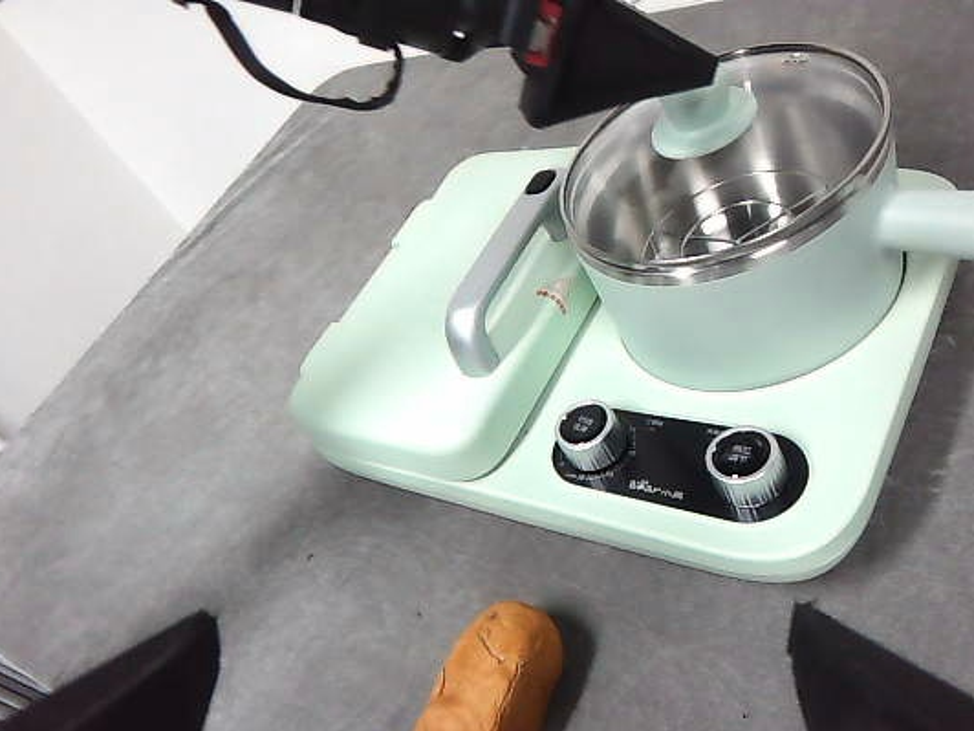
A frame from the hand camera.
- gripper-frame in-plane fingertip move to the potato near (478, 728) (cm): left: 1.2, down: 19.1
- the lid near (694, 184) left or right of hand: right
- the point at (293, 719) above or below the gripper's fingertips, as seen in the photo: below
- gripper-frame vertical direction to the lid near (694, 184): up
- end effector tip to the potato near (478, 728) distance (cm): 27.9
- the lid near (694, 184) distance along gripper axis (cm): 31.7
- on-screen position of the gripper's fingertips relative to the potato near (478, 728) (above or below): above
